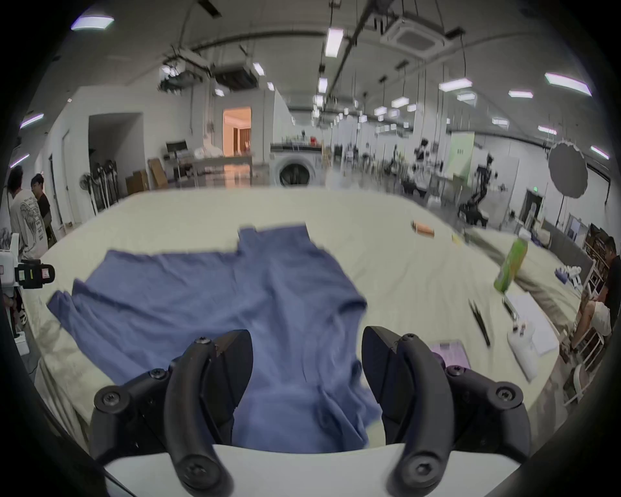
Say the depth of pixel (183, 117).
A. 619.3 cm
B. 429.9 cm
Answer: B
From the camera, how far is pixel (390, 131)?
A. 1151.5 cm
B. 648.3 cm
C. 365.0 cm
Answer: B
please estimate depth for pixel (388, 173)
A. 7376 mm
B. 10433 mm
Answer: A
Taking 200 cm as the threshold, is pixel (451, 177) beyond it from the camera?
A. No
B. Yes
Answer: B
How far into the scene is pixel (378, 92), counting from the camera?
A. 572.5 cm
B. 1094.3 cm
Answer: A
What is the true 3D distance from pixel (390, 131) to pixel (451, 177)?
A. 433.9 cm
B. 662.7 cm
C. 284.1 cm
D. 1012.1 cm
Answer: A
